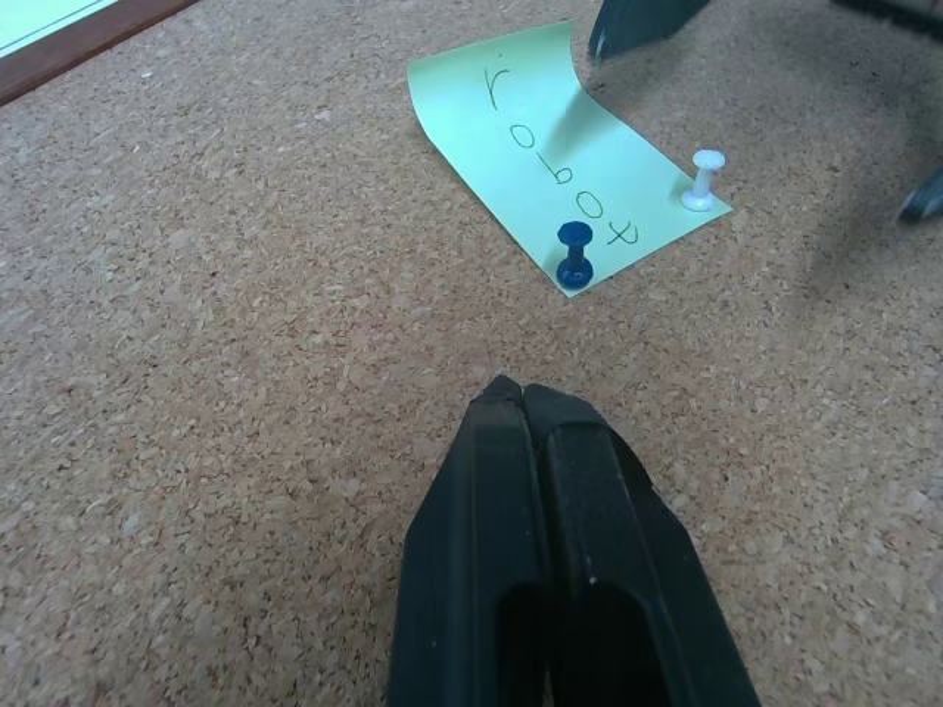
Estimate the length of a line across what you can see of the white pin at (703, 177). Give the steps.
Physical span ≈ 1.4 cm
Endpoints: (695, 211), (710, 151)
Span in pixels = √((710 - 695)² + (211 - 151)²) = 62 px
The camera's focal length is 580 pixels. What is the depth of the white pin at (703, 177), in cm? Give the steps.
Depth = focal length · physical span / span in pixels = 580 · 1.4 / 62 = 13.1 cm
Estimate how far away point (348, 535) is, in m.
0.095
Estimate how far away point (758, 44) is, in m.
0.182
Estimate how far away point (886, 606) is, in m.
0.089
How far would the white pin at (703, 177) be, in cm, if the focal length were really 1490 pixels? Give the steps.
Depth = focal length · physical span / span in pixels = 1490 · 1.4 / 62 = 33.6 cm
